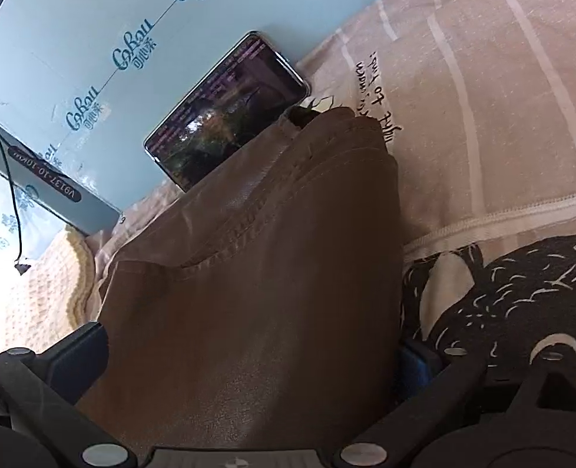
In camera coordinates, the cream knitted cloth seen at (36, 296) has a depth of 50.9 cm.
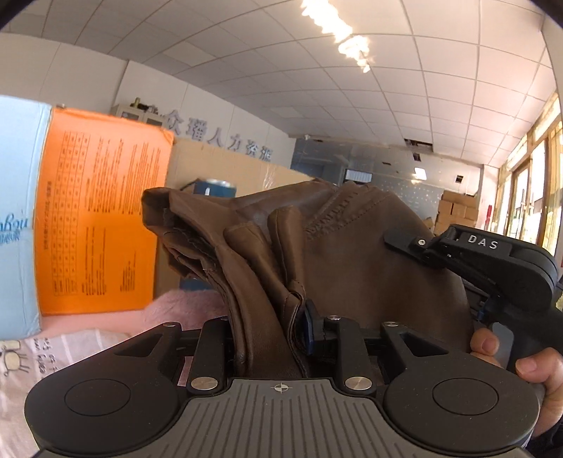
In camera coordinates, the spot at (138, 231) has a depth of 35.9 cm.
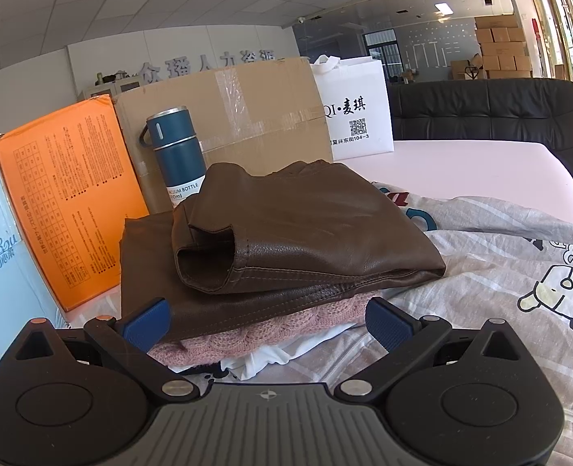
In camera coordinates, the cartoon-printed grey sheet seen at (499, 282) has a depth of 19.7 cm.
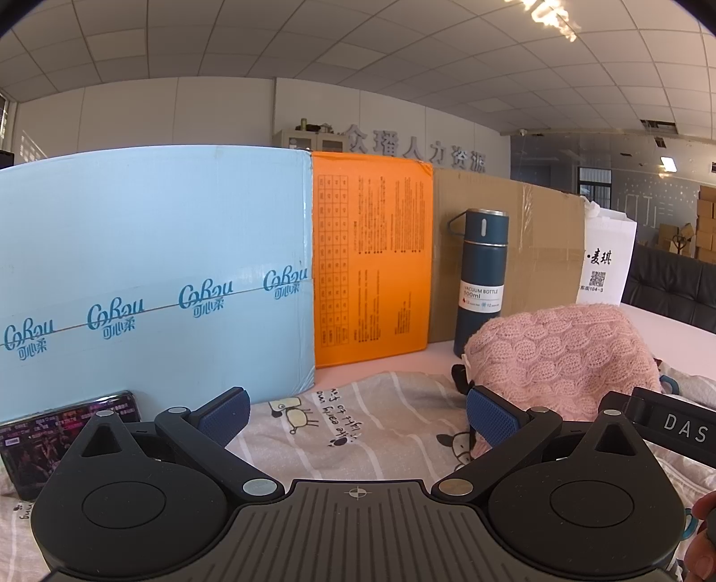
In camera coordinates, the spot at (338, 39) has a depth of 244.7 cm.
